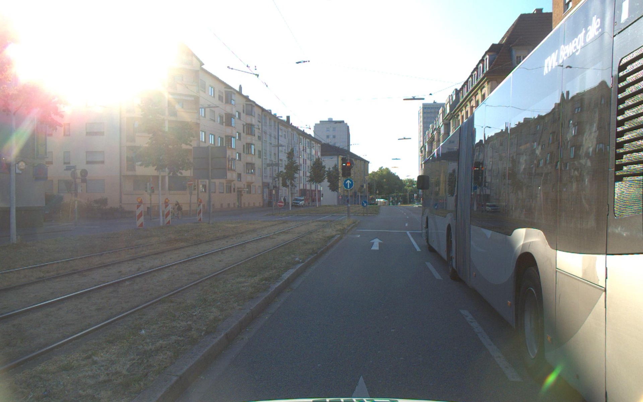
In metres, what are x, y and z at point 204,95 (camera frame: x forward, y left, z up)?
(63.09, 14.23, 11.34)

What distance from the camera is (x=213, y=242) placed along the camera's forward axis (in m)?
19.2

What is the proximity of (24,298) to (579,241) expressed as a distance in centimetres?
778

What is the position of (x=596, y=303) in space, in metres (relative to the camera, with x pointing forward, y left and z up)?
(3.35, -1.67, -0.62)

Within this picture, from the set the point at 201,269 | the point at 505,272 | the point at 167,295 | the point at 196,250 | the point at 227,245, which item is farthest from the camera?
the point at 227,245

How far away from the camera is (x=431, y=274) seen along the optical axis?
11.1m

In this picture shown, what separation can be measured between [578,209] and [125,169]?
2169 inches

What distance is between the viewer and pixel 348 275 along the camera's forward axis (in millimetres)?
10840

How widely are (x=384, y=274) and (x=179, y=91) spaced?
165 ft

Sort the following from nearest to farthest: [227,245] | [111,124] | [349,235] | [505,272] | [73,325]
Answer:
[505,272], [73,325], [227,245], [349,235], [111,124]

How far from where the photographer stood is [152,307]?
741 cm

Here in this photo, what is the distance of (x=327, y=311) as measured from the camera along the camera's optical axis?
736cm

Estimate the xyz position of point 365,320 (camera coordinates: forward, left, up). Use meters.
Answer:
(6.87, -0.50, -1.48)

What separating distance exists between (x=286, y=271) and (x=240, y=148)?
68.6 meters

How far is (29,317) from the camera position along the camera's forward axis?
22.3ft

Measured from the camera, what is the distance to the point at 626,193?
2.96 metres

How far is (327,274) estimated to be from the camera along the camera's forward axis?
10.8 meters

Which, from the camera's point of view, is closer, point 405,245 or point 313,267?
point 313,267

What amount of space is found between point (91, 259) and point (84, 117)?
153 ft

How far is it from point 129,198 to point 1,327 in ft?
168

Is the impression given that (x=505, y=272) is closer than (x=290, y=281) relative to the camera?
Yes

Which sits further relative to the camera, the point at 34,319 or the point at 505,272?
the point at 34,319

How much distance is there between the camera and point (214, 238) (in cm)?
2090
